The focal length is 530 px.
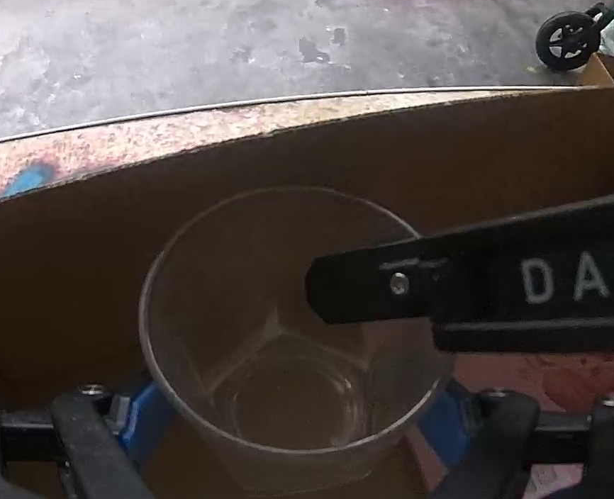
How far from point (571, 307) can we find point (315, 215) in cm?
8.6

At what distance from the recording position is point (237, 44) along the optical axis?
107.6cm

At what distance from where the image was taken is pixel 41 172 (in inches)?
10.28

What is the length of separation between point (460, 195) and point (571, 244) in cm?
12.8

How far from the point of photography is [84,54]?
1.02 metres

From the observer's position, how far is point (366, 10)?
1.20 meters

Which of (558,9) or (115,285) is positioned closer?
(115,285)

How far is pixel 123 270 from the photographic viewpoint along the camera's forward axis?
0.16 metres

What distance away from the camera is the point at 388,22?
3.874ft

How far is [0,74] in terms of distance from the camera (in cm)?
96.9

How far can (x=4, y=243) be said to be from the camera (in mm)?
129

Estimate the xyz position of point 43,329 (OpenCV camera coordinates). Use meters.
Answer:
(-0.093, 0.029, 0.170)

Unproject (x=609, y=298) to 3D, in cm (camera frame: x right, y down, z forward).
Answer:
(4.0, 0.7, 6.2)

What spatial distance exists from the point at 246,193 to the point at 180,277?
2.8 cm

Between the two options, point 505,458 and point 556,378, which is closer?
point 505,458

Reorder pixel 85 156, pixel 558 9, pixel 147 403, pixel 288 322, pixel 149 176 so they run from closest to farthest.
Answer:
pixel 147 403
pixel 149 176
pixel 288 322
pixel 85 156
pixel 558 9

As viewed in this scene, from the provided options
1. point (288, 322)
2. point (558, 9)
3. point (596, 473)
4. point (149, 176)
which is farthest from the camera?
point (558, 9)

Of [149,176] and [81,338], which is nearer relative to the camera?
[149,176]

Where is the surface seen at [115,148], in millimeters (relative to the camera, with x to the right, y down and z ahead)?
(-106, -56, 277)

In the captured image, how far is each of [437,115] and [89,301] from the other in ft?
0.42

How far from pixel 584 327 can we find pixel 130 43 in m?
1.17

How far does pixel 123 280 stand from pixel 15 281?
36 millimetres

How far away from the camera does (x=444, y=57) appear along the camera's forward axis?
1137mm
